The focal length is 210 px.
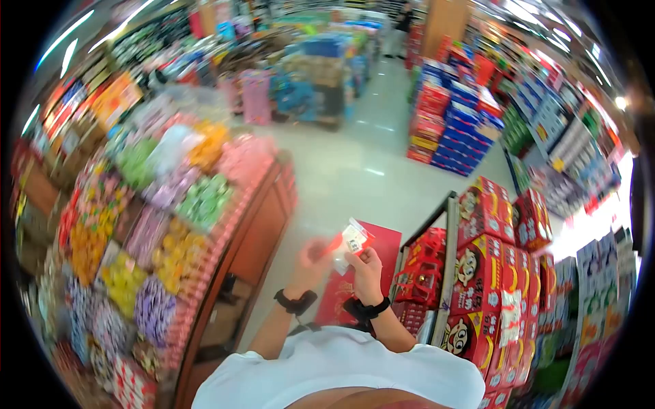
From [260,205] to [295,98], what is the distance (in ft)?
4.435

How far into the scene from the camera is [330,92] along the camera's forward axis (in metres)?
1.826

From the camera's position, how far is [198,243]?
0.757m

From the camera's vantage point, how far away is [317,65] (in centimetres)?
160.0

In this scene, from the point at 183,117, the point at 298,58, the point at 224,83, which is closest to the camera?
the point at 183,117

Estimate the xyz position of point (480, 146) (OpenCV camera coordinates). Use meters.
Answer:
(1.496, -0.570, 1.598)

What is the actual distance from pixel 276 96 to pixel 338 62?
75.4cm

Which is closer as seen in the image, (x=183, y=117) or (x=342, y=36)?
(x=183, y=117)

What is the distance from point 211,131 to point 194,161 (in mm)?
191

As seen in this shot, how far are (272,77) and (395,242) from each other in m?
1.971

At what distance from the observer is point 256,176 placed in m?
1.015

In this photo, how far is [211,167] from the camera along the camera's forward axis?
37.90 inches

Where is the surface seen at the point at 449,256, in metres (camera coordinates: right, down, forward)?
(0.517, 0.221, 0.762)

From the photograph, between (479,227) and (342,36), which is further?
(342,36)

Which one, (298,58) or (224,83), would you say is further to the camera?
(224,83)

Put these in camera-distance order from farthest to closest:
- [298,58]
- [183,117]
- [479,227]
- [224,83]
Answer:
[224,83]
[298,58]
[183,117]
[479,227]

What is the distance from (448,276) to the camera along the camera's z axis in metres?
0.713

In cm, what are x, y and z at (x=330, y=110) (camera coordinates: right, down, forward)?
(2.7, -95.4, 196.2)

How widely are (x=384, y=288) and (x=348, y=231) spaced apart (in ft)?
3.955

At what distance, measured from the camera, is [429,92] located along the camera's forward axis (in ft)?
5.453

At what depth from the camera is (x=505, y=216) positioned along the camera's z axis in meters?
0.617

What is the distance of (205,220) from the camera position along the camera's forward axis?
31.96 inches

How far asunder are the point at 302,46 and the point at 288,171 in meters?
1.304
